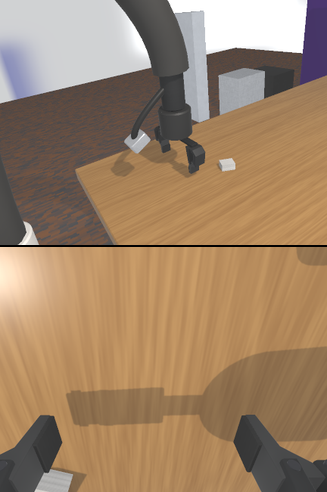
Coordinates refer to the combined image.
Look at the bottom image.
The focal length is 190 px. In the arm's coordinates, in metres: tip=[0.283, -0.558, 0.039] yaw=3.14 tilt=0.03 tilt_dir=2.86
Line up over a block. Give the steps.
Block: at (54, 481)
Going straight down, the gripper lands at: (147, 409)
Gap right in the picture ~ -0.069 m
Gap up in the picture ~ -0.062 m
Picture right, in the arm's axes = (cos(yaw), sin(yaw)) = (cos(3.14), sin(3.14)) = (-1.000, 0.002)
Picture up, in the arm's axes = (-sin(yaw), cos(yaw)) = (-0.002, -1.000)
Move = gap right * picture right + gap up * picture up = -0.069 * (-1.000, 0.002) + (-0.062) * (-0.002, -1.000) = (0.069, 0.062) m
Goal = tip + move = (0.283, -0.558) + (0.069, 0.062) = (0.352, -0.496) m
Distance to move = sqrt(0.069**2 + 0.062**2) = 0.093 m
Lined up to begin with (within 0.02 m)? 0.093 >= 0.02, so no
